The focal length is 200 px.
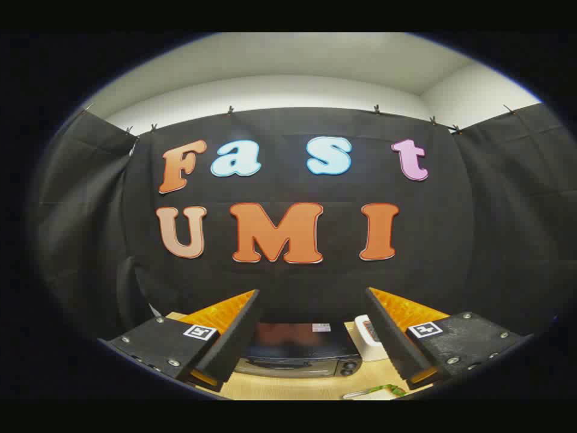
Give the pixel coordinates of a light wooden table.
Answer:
(296, 386)

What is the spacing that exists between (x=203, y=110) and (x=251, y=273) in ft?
5.170

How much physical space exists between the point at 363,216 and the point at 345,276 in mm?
302

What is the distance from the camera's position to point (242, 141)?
32.49 inches

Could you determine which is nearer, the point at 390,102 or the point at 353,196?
the point at 353,196

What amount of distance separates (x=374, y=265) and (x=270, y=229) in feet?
1.557

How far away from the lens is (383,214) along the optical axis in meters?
0.762

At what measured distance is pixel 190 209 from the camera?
0.825 metres

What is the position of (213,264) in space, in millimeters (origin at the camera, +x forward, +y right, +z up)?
(809, -338, -240)

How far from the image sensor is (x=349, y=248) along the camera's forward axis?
0.766m

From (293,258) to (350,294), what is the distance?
0.308 meters

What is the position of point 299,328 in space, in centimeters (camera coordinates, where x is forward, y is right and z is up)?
(50.8, 2.1, -39.0)

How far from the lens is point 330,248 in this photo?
0.770 meters

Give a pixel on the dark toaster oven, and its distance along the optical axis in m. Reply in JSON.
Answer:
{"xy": [299, 352], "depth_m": 0.375}

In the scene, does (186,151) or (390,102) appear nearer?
(186,151)

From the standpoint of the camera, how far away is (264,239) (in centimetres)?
78.8

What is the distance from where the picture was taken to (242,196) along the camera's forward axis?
2.648 feet

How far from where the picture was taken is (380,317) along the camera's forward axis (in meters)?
0.100
